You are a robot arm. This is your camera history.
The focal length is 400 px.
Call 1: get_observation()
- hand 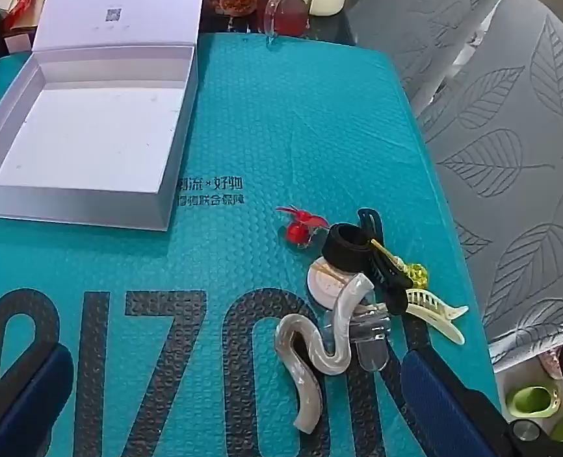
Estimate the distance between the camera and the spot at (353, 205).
0.406 m.
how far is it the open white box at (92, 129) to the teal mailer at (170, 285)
0.222 m.
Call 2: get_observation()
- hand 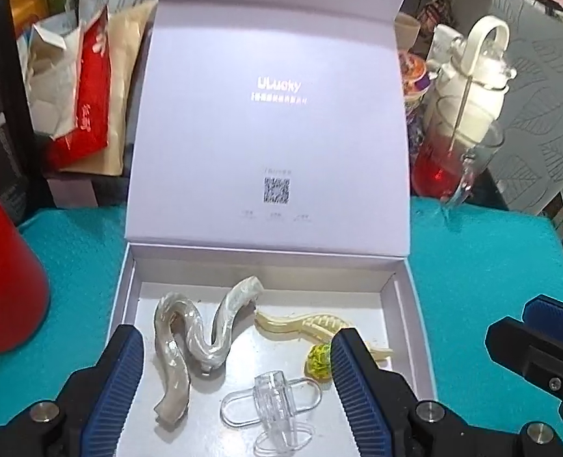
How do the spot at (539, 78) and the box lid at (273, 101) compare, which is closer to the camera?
The box lid at (273, 101).
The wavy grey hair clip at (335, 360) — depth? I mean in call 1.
0.279 m.
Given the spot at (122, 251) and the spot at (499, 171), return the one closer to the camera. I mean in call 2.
The spot at (122, 251).
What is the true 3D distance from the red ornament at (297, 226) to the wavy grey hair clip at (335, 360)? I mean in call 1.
0.132 m.
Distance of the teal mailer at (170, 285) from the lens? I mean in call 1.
0.339 m.
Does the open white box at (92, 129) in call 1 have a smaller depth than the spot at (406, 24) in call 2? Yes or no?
Yes.
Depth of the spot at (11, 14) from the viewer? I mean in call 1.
0.427 m.
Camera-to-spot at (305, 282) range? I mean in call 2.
0.331 m.
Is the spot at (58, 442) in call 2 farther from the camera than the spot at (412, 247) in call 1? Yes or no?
No.
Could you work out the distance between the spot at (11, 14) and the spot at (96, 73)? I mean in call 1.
0.195 m.
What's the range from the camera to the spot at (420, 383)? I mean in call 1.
0.101 m.
